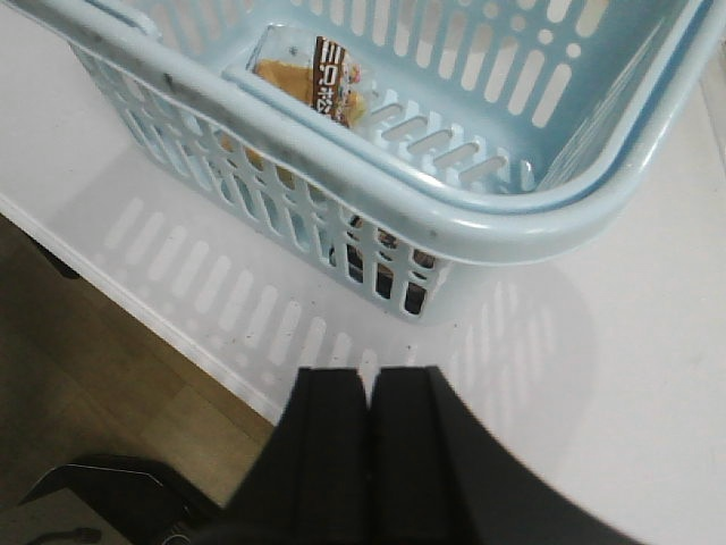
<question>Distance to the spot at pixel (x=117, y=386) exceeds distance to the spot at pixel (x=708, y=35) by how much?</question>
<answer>93.1 cm</answer>
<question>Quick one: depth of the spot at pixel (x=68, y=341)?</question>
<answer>118.4 cm</answer>
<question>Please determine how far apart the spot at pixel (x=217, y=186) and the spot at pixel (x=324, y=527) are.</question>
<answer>30.4 cm</answer>
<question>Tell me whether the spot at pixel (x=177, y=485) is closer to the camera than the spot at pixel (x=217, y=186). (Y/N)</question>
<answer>N</answer>
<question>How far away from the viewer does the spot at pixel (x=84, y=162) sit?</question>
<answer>40.0 cm</answer>
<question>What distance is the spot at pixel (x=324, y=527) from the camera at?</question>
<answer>7.1 cm</answer>
